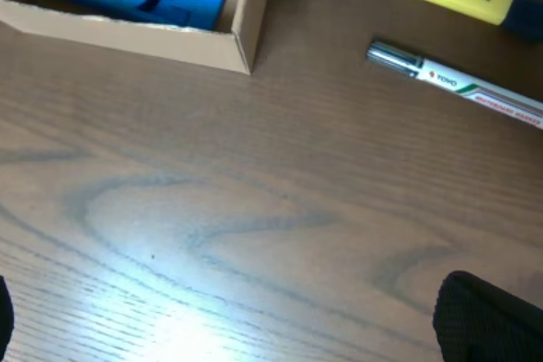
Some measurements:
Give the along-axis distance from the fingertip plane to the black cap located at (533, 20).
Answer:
About 9.4 inches
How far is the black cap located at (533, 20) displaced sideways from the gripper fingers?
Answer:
Right 8.3 inches
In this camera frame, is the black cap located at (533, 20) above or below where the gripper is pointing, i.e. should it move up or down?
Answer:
Up
